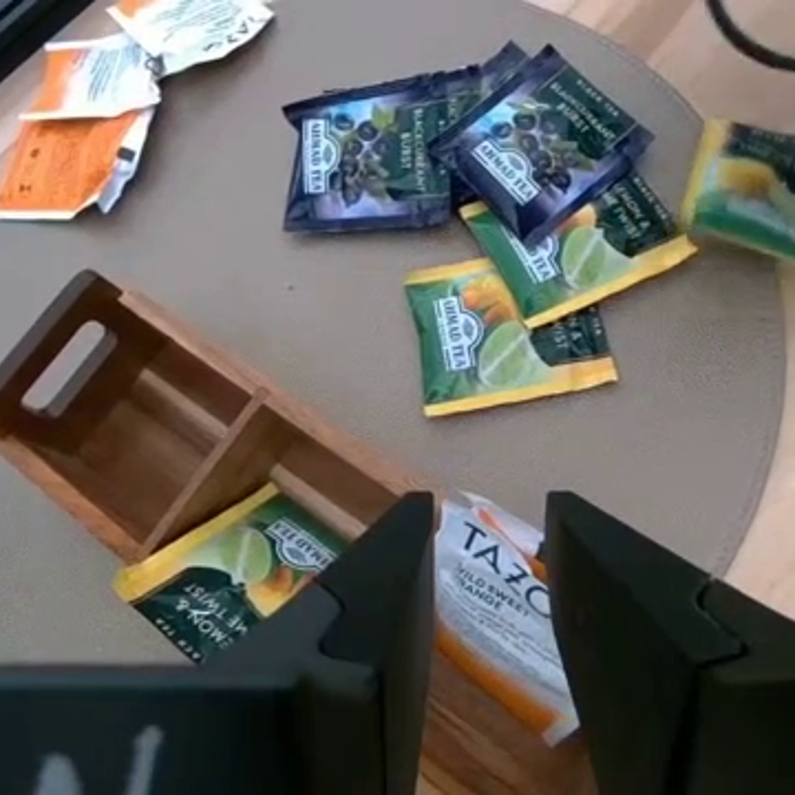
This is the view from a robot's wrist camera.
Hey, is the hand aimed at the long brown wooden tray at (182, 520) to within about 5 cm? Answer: no
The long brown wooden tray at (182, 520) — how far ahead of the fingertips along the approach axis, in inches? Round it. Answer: 5 in
